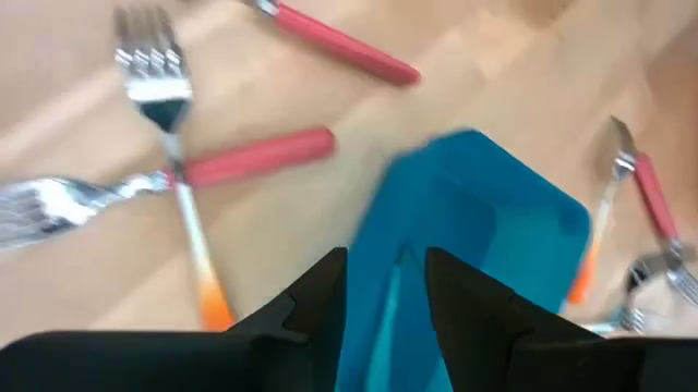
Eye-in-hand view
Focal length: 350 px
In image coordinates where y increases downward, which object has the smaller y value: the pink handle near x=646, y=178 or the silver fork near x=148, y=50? The silver fork
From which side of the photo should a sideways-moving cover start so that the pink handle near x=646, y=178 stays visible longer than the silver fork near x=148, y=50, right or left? Left
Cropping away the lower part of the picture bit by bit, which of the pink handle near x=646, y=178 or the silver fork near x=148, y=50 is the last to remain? The silver fork
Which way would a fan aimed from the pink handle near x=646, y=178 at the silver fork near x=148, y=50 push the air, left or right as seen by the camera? Left
